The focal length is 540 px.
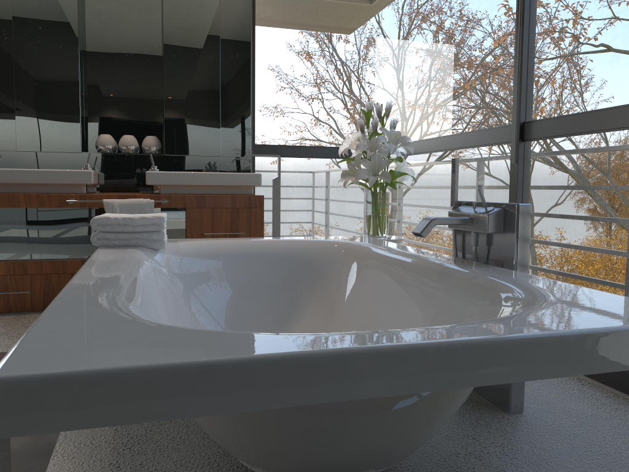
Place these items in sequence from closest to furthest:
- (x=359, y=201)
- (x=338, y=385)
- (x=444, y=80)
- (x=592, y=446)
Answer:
(x=338, y=385), (x=592, y=446), (x=359, y=201), (x=444, y=80)

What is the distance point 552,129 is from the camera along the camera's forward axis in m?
2.40

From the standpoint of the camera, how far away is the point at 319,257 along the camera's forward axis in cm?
261

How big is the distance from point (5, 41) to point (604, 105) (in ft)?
12.8

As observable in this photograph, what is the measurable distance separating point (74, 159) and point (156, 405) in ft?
10.9

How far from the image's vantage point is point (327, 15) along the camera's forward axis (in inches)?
396

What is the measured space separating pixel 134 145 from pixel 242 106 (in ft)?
2.71

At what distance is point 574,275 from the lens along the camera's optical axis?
481cm

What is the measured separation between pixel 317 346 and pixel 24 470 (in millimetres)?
1070

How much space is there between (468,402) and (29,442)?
143cm

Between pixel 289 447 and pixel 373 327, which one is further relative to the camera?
pixel 373 327

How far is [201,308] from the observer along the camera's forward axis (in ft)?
7.91

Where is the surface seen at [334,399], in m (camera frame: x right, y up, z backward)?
(0.03, -0.27, -0.86)

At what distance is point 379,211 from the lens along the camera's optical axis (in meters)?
3.08

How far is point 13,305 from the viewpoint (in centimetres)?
325

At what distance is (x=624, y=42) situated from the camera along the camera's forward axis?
3.42 meters

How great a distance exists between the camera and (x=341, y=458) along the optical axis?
119 centimetres

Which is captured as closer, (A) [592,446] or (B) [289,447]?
(B) [289,447]

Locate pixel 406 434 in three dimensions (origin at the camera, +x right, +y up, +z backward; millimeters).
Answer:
(205, -452, -1205)

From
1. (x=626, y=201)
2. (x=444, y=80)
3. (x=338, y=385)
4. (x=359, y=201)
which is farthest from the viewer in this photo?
(x=444, y=80)

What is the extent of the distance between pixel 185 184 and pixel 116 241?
1292mm

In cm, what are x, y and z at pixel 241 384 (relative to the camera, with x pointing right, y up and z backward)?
(-11, -23, -82)

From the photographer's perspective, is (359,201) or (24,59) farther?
(359,201)
